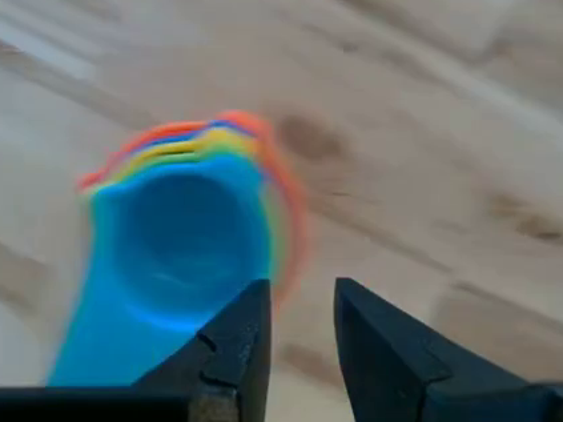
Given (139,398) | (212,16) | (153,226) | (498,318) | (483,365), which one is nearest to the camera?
(139,398)

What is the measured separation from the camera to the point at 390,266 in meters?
0.227

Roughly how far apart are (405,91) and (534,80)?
0.209 ft

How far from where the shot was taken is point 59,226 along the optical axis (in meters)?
0.219

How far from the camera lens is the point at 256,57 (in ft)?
0.693

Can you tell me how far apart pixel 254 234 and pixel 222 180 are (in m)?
0.022

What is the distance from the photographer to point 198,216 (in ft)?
0.509

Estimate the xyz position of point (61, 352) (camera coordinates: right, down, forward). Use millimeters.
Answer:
(-83, 53, 158)

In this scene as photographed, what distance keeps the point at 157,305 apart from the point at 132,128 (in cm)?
10.0

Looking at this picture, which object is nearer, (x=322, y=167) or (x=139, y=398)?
(x=139, y=398)

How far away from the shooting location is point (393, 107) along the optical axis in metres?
0.216

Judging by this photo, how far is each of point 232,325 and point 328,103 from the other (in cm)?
16.0

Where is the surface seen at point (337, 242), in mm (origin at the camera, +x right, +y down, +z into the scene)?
(29, 17, 224)

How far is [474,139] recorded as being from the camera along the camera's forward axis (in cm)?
21.9

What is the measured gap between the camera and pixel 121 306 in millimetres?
153

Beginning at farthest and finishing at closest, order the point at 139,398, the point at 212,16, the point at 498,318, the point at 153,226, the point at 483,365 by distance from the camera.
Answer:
the point at 498,318 > the point at 212,16 > the point at 153,226 > the point at 483,365 > the point at 139,398

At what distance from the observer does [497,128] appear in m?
0.219

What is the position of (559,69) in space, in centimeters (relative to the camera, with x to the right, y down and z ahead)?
(13.6, -6.9, 21.6)

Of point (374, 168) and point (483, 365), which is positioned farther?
point (374, 168)

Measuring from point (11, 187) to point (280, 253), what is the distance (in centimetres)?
14.2

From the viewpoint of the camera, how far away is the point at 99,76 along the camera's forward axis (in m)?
0.210

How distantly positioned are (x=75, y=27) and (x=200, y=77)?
0.213 feet
